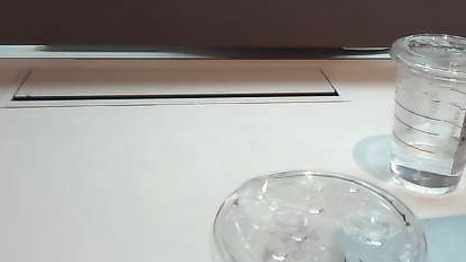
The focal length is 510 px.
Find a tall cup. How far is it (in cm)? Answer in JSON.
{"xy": [447, 77], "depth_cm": 40.3}
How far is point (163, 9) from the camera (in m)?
0.689
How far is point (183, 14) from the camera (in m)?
0.697
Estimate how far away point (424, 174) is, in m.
0.457
